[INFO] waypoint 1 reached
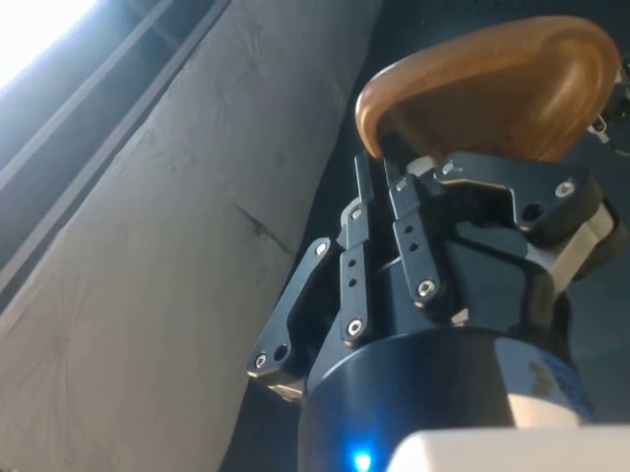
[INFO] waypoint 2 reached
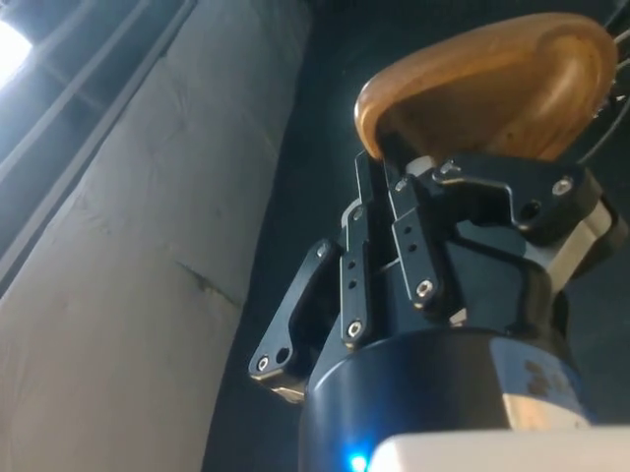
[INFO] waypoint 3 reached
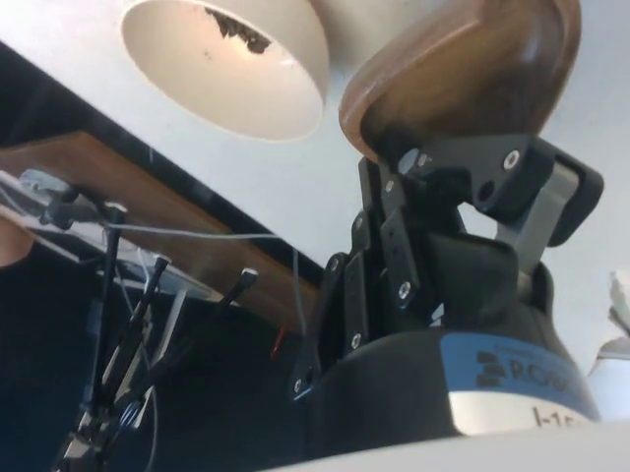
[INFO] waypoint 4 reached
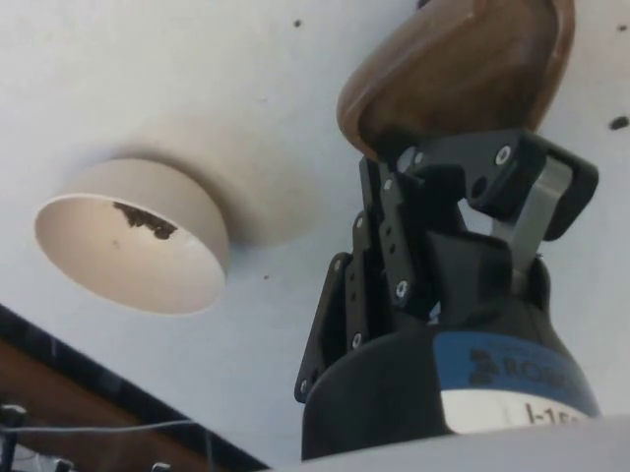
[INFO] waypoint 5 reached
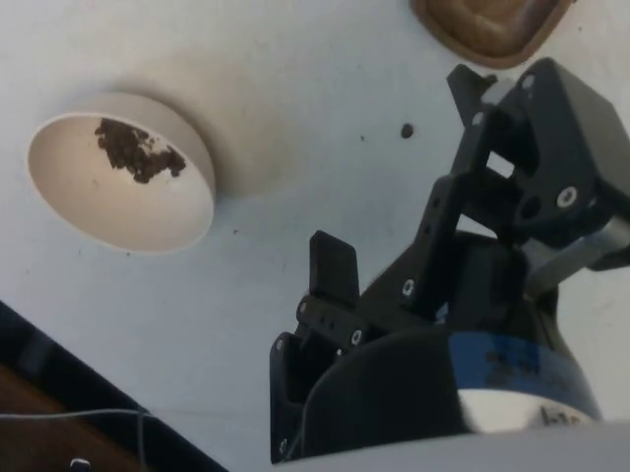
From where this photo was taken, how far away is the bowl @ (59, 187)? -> 0.41 m
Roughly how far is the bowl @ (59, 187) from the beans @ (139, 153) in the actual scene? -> 0.06 m
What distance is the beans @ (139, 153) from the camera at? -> 0.43 m
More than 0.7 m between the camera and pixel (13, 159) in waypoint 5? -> No
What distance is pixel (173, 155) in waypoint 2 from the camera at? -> 2.46 m
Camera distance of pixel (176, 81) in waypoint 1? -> 2.22 m
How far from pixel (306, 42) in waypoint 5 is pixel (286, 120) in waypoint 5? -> 0.06 m
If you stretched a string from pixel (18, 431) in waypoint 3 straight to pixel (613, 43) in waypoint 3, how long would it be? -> 2.39 m
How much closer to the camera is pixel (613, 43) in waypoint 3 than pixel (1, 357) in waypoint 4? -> 0.50 m
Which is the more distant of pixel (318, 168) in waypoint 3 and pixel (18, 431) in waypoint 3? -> Pixel (18, 431) in waypoint 3
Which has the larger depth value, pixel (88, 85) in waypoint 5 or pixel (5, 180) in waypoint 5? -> Pixel (5, 180) in waypoint 5
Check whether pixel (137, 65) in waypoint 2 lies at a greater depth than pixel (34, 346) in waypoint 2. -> Yes
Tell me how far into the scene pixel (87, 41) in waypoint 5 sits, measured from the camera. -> 0.37 m
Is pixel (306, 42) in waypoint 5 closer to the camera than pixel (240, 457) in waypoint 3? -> Yes
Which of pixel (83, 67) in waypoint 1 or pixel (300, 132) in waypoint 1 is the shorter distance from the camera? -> Pixel (83, 67) in waypoint 1
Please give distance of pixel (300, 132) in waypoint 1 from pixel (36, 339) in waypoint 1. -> 1.47 m
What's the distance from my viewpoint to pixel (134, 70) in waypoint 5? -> 0.38 m
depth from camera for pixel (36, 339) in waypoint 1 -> 1.61 m
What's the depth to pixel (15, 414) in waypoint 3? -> 2.25 m
